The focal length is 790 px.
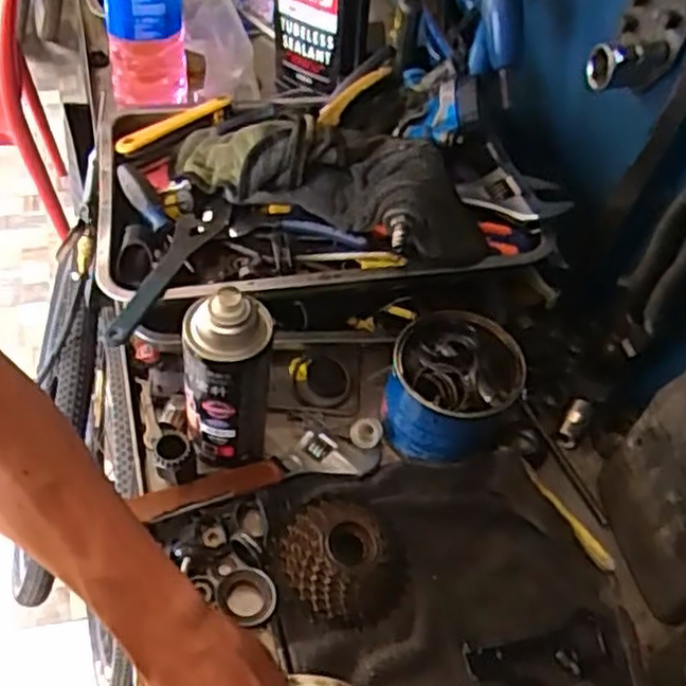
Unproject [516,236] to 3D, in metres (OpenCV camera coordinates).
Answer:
(0.140, -0.088, 0.698)

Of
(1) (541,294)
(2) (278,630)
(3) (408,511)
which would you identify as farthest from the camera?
(1) (541,294)

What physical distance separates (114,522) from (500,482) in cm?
34.3

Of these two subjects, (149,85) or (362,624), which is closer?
(362,624)

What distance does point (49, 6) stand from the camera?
7.870ft

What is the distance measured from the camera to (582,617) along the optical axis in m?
0.61

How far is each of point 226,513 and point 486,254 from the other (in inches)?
11.99

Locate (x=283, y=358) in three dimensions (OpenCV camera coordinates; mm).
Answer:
(-59, 16, 725)

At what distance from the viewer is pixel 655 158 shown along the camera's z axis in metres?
0.63

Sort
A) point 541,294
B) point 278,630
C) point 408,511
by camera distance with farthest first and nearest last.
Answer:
point 541,294
point 408,511
point 278,630

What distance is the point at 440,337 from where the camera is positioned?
0.66 metres

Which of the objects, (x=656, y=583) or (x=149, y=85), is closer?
(x=656, y=583)

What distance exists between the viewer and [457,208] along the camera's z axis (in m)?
0.70

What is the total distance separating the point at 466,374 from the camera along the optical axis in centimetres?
62.9

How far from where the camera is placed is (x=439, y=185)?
0.68 m

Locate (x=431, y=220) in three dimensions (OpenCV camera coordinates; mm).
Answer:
(65, -96, 650)

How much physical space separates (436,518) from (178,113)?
476 mm

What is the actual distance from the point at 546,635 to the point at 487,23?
51.1 cm

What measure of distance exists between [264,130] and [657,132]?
0.30m

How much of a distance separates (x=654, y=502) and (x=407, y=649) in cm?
20.5

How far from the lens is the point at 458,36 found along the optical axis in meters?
0.86

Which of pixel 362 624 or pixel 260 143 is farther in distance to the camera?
pixel 260 143

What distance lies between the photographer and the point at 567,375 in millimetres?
727
